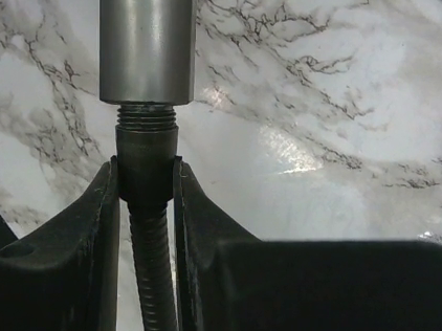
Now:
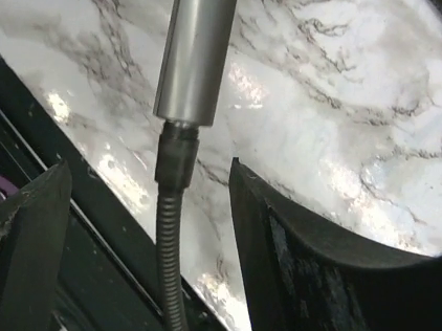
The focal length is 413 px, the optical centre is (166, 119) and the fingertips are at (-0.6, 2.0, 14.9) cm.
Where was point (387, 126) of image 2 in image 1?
[436, 187]
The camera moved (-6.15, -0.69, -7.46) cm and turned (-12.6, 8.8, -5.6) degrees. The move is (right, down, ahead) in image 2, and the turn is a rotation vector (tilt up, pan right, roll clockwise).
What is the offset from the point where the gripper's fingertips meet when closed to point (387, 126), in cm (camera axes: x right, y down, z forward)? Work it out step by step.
Match in image 1: (436, 187)
Lens distortion: small
Without the rotation = (436, 187) rotated by (12.6, -8.8, 5.6) degrees = (347, 114)
Disparity in x = 347 - 387 = -40 px
Pixels from centre = 347 - 166 = 181 px
Depth = (focal length * move right - pixels from centre * move ahead) / disparity = (413 * (-6.15) - 181 * (-7.46)) / (-40) = (-2539.95 - (-1350.26)) / (-40) = -1189.69 / (-40) = 29.7 cm
Right of the camera: about 16.0 cm
Down from the camera: about 0.5 cm
From the fingertips = (right, down, depth) - fingertips = (16.0, 0.5, 29.7) - (-0.6, 2.0, 14.9) = (16.6, -1.5, 14.8) cm
If I closed now, would that point be between the fingertips? no
